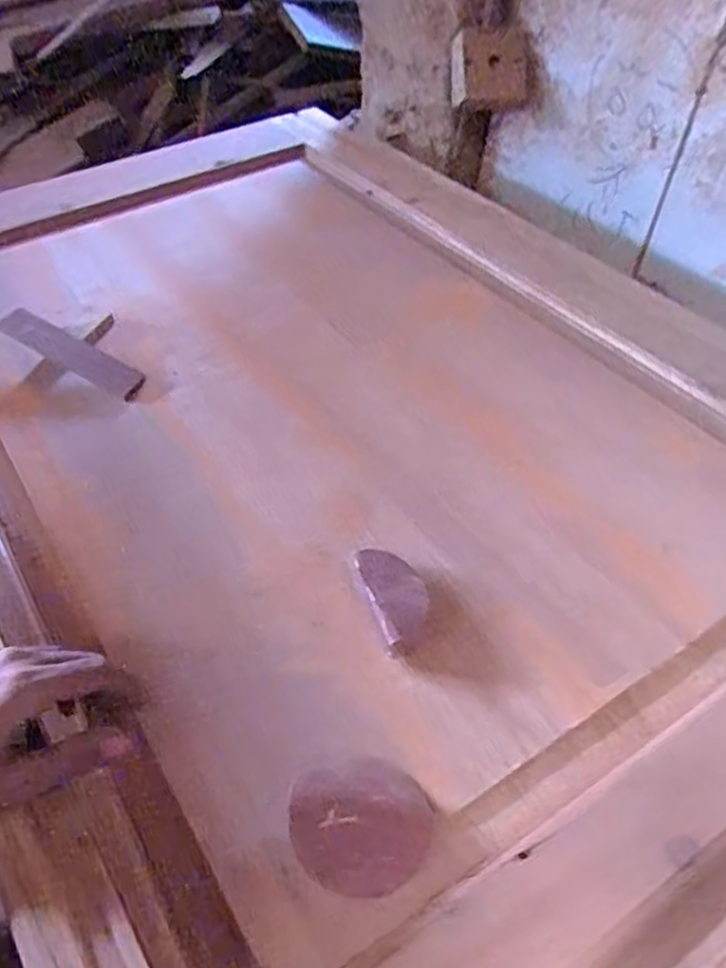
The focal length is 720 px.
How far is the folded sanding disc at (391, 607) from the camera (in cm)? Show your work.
Edge pixels: (362, 548), (407, 651)
Physical size ≈ 8.1 cm
Size in pixels = sqrt((407 - 362)^2 + (651 - 548)^2) = 112 px
Distance from the camera = focal length * physical size / size in pixels = 720 * 8.1 / 112 = 52.1 cm
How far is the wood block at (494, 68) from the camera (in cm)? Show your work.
Edge pixels: (492, 30), (492, 111)
Physical size ≈ 11.2 cm
Size in pixels = 111 - 30 = 81 px
Distance from the camera = focal length * physical size / size in pixels = 720 * 11.2 / 81 = 99.6 cm
